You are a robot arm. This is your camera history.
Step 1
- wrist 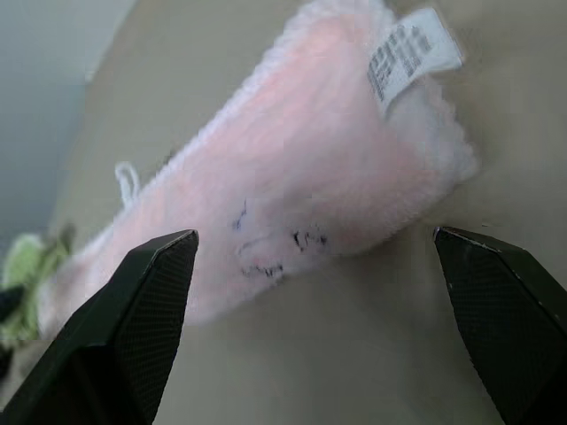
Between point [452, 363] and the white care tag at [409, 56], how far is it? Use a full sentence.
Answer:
The real-world distance between the white care tag at [409, 56] and point [452, 363] is approximately 8.4 cm.
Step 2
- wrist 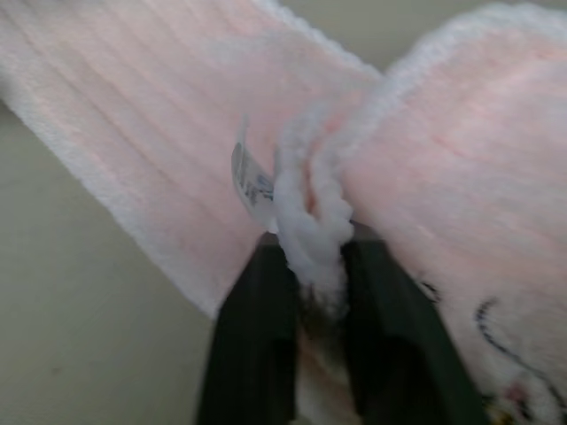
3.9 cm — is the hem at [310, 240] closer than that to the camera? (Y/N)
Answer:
N.
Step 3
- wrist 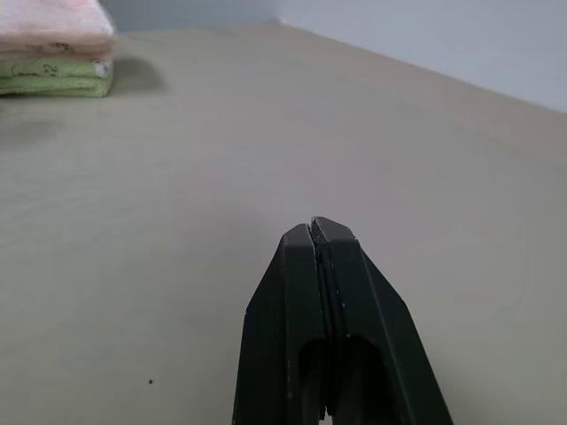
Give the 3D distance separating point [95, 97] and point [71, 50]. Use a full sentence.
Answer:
A string stretched from point [95, 97] to point [71, 50] would measure 5.3 cm.
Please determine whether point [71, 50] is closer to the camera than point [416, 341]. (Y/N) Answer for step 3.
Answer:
N.
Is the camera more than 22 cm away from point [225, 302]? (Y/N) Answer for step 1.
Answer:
N.
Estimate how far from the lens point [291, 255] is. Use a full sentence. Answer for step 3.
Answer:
The distance from the camera to point [291, 255] is 7.3 cm.
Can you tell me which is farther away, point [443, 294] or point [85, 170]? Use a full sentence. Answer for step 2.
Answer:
Measured from the camera, the farther of point [443, 294] and point [85, 170] is point [85, 170].
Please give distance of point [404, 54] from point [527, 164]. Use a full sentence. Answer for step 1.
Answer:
The segment joining point [404, 54] and point [527, 164] has a length of 4.5 cm.
